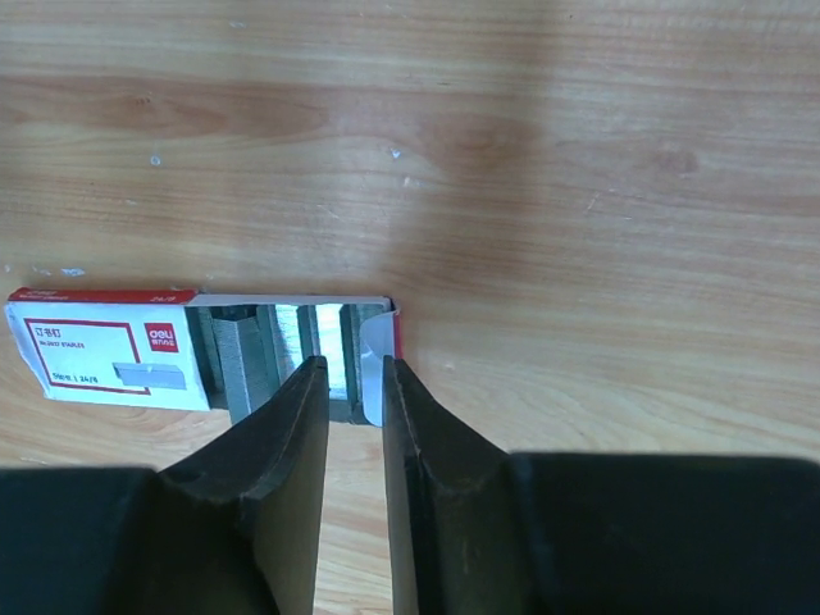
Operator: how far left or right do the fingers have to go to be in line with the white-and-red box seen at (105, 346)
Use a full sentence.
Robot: Relative to the jaws, the side-to-side position of the white-and-red box seen at (105, 346) is 7.3 centimetres left.
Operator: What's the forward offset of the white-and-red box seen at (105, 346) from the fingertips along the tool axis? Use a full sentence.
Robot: Only counting the approach direction, the white-and-red box seen at (105, 346) is forward of the fingertip plane by 1.9 centimetres.
